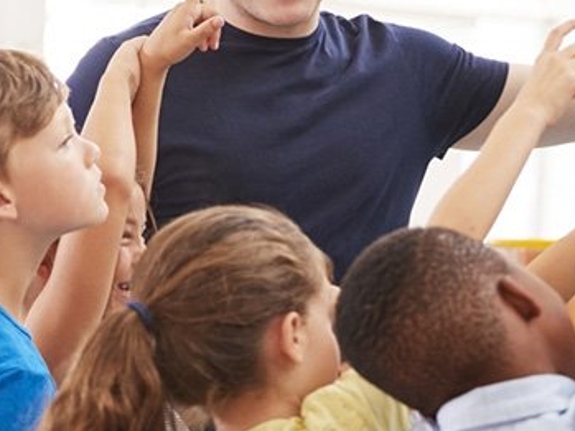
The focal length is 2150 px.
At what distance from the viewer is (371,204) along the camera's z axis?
2.61 meters

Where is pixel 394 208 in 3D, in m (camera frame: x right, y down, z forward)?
(0.13, -0.01, 2.65)

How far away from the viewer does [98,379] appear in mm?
1850

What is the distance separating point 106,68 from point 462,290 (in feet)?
3.27

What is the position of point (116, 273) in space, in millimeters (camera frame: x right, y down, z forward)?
(-208, 71, 2626)

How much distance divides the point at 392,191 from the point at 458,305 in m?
0.96

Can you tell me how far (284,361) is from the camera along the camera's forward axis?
191 centimetres

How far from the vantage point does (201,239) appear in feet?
6.32

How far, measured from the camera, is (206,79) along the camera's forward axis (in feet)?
8.67

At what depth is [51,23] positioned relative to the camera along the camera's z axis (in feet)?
59.6

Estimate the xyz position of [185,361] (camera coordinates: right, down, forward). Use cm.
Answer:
(-9, 13, 189)

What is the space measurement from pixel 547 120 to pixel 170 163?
60 centimetres

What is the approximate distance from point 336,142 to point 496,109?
0.27m

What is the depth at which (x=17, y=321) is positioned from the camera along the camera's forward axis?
2.26 meters

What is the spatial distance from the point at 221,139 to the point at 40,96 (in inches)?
15.1

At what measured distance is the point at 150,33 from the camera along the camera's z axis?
98.3 inches

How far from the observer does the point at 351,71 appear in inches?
105
